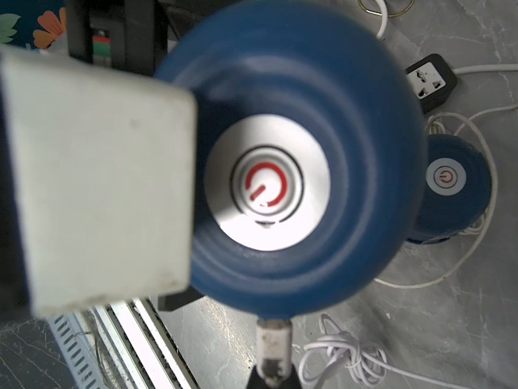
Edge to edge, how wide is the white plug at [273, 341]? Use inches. 0.4 in
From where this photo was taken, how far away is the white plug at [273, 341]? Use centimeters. 8.1 cm
